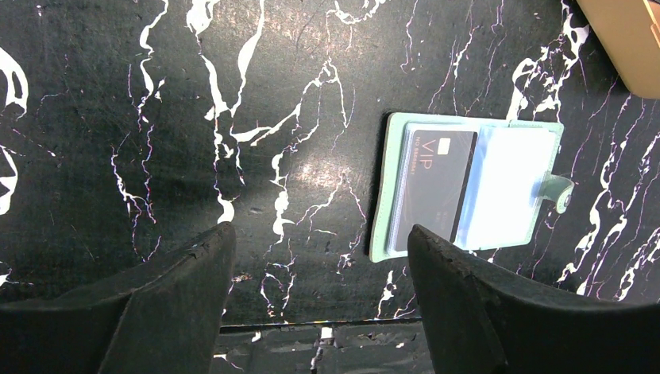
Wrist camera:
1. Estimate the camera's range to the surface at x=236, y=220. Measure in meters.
about 0.206 m
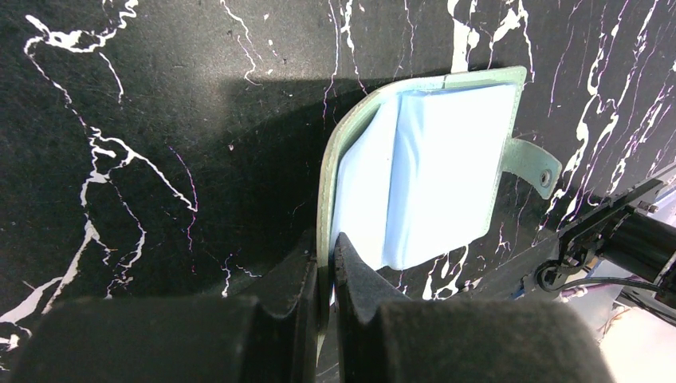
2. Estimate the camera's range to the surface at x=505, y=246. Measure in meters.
about 0.277 m
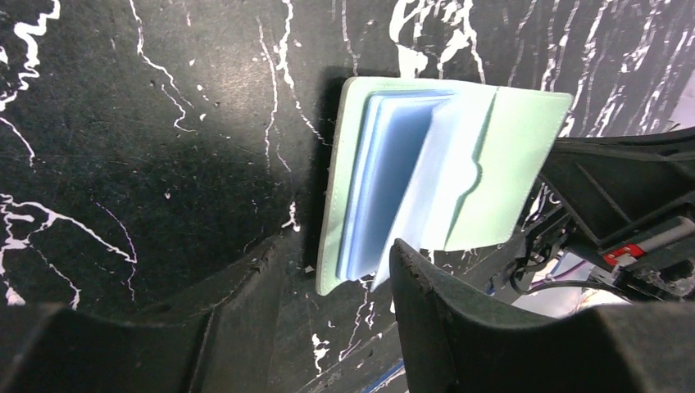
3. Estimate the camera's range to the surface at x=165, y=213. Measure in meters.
about 0.122 m
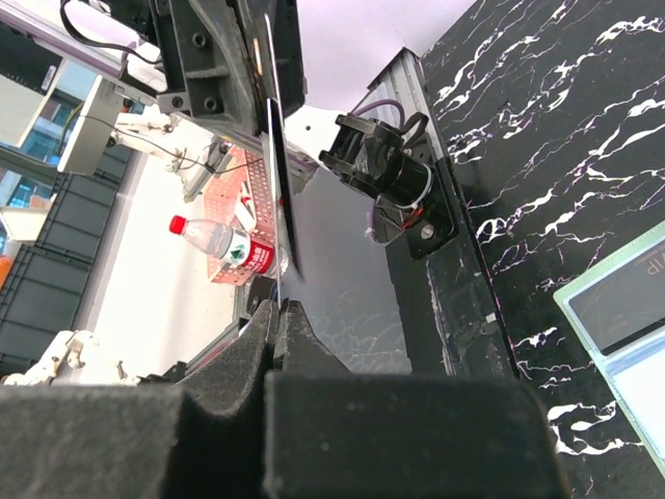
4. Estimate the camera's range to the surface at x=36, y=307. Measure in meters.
about 1.994 m
